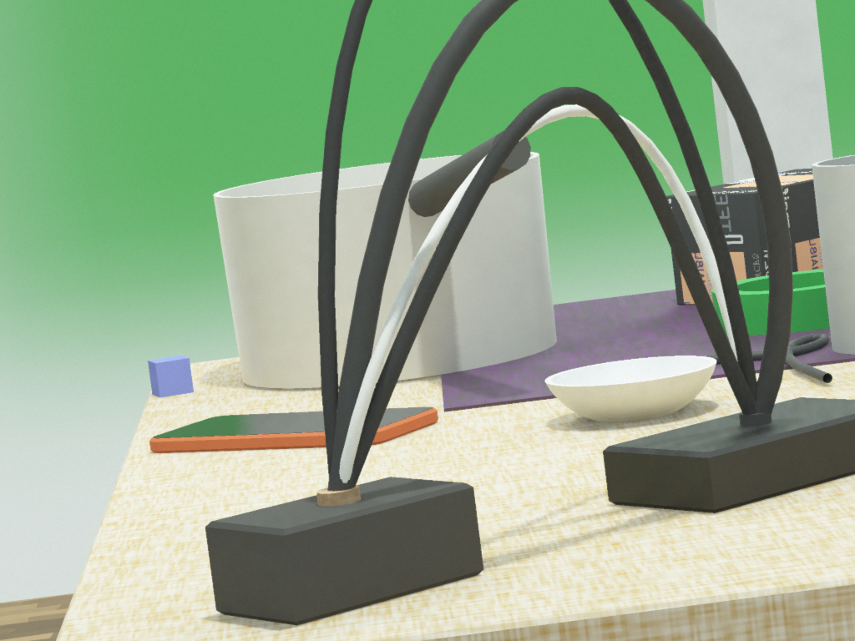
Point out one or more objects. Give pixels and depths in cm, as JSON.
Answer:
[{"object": "cube", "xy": [170, 376], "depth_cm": 193.3}, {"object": "bowl", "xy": [633, 399], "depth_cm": 157.9}]

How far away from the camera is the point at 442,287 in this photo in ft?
6.095

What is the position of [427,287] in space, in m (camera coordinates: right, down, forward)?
(0.000, -0.013, 1.244)

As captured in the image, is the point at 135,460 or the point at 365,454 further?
the point at 135,460

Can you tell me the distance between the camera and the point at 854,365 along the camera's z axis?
5.575ft

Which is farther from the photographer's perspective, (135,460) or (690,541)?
(135,460)

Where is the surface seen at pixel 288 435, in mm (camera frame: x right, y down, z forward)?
(-72, 60, 1653)

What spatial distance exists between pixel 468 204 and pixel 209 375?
0.785 meters

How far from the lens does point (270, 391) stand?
189.6cm

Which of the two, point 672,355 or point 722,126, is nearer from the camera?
point 672,355

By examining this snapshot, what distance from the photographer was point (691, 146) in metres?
1.350

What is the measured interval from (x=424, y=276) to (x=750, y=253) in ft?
2.592

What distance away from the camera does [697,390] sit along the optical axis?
159.8 cm

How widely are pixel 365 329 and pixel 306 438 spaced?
16.33 inches

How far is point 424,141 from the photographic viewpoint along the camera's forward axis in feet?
4.095

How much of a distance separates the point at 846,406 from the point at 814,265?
2.128 feet

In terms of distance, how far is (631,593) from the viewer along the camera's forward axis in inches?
46.48

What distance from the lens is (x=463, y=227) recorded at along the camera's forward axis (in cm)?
124.9
